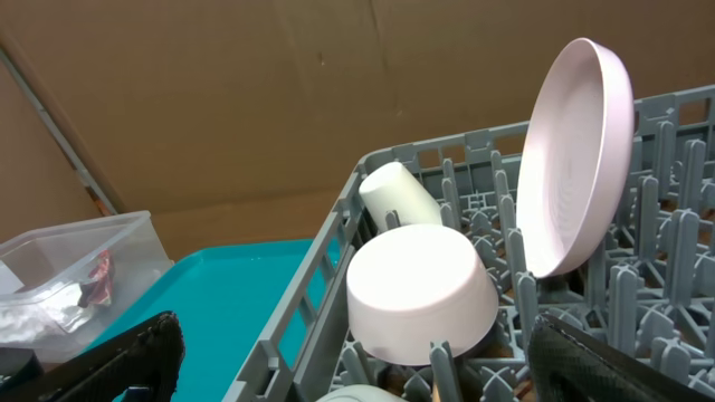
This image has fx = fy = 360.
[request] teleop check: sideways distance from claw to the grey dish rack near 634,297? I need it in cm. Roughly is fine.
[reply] 16 centimeters right
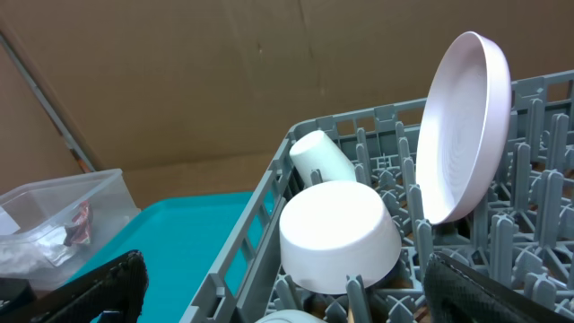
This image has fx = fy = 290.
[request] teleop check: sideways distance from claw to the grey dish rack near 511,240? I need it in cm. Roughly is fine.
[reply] 16 centimeters right
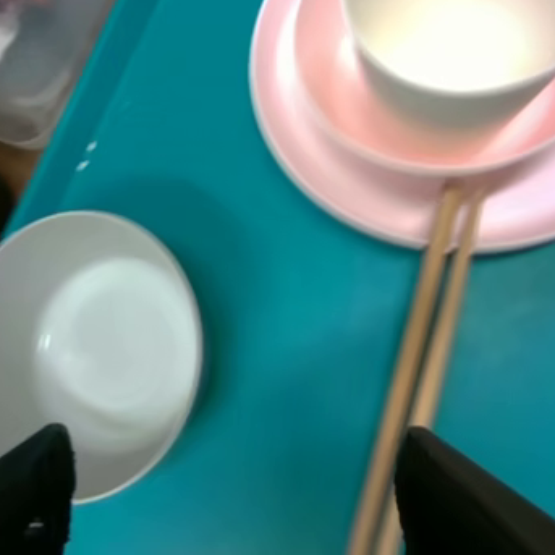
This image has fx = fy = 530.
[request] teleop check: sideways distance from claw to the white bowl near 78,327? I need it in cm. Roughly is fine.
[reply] 8 centimeters left
